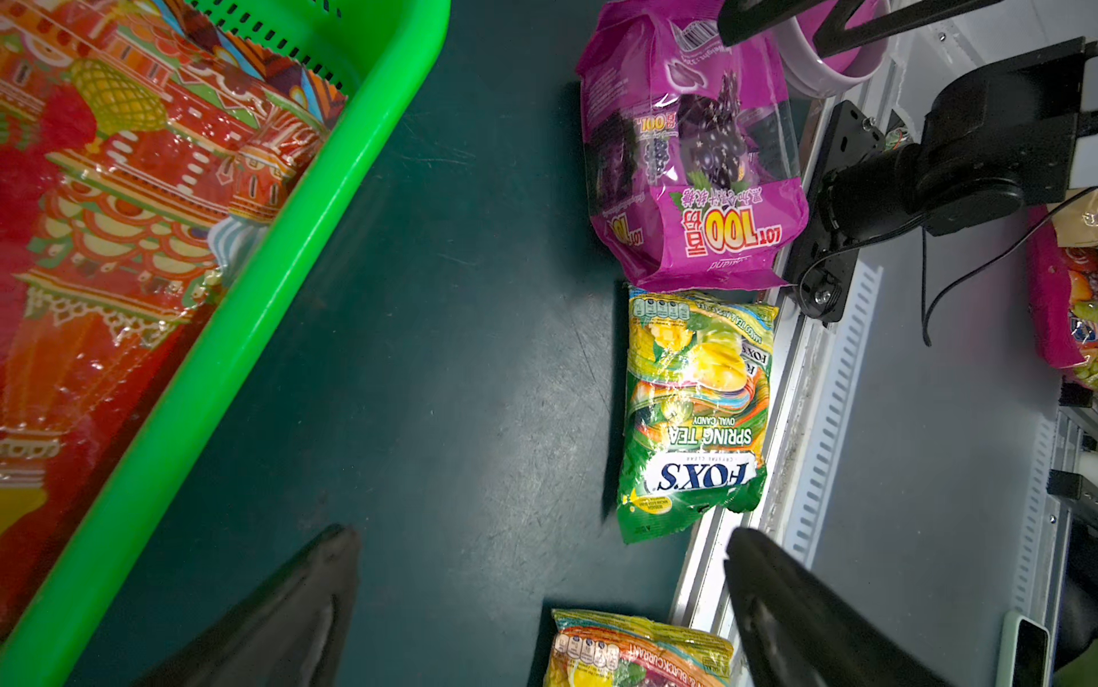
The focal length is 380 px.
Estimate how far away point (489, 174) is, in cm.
25.3
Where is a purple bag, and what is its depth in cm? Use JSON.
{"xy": [695, 196], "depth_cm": 22.9}
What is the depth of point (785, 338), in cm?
33.8
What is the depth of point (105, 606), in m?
0.11
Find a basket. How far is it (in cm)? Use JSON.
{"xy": [372, 44], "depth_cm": 20.1}
